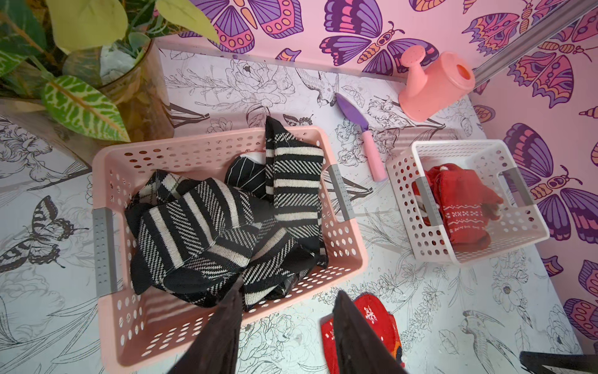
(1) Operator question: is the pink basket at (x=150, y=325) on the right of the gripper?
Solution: no
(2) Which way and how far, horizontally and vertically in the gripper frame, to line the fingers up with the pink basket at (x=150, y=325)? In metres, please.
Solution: left by 0.167 metres and down by 0.170 metres
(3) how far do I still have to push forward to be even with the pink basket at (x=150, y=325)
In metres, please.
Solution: approx. 0.091 metres
